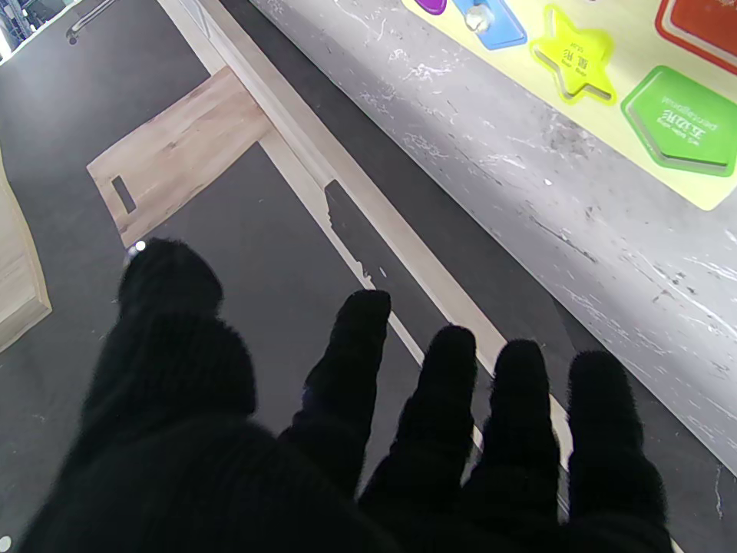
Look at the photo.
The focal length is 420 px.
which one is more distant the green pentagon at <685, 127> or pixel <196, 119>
Pixel <196, 119>, by depth.
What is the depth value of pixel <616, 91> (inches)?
Close to 7.0 in.
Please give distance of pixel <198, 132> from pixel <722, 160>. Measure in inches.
About 28.2 in.
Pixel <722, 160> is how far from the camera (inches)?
About 6.2 in.
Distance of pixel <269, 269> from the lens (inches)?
It's 23.5 in away.
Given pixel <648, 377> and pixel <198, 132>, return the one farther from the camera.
Pixel <198, 132> lies farther out.
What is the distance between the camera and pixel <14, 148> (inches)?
I'd estimate 28.9 in.
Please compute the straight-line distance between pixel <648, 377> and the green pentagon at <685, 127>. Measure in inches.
Around 12.3 in, point to point.
